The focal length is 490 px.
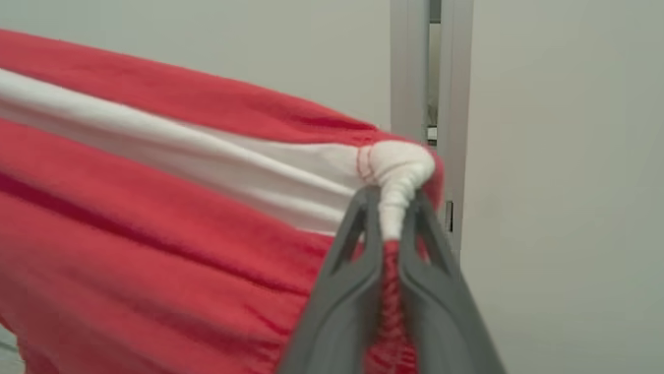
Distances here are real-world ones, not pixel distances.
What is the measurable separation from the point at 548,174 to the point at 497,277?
12.1cm

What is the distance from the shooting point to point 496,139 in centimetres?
46.2

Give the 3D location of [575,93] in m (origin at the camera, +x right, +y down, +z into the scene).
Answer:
(0.221, -0.085, 0.419)

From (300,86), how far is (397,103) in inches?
4.54

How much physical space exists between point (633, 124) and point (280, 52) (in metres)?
0.37

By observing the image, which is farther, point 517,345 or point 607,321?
point 517,345

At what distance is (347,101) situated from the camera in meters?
0.53

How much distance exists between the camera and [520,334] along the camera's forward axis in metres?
0.50

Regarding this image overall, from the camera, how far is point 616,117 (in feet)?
1.34

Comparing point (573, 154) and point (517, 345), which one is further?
point (517, 345)

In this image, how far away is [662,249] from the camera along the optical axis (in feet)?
1.37

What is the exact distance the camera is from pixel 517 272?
0.49 meters

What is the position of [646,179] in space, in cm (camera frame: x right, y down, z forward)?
(28.1, -0.6, 40.9)

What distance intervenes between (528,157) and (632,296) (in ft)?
0.53

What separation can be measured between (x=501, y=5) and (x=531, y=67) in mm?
64

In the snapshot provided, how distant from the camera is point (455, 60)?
0.46 m

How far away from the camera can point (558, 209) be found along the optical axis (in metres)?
0.45

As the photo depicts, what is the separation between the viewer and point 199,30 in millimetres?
590

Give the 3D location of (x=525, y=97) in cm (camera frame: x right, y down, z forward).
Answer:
(18.3, -8.3, 44.0)

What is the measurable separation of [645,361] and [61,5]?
2.622 feet
